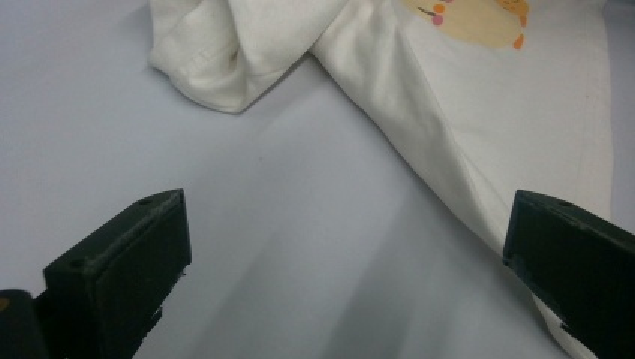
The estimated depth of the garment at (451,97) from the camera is 0.19 m.
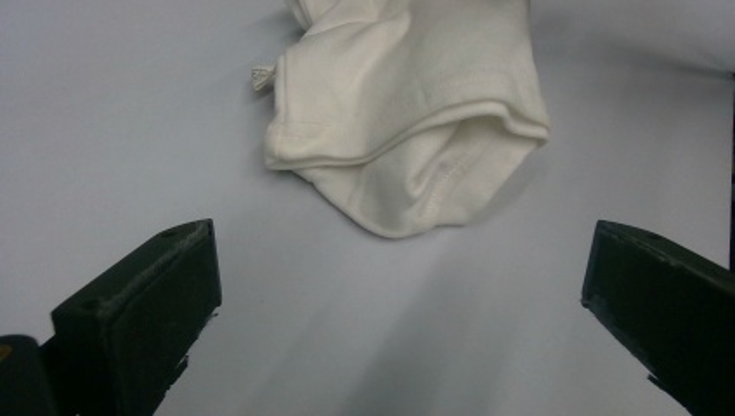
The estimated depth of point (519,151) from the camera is 0.17 m.
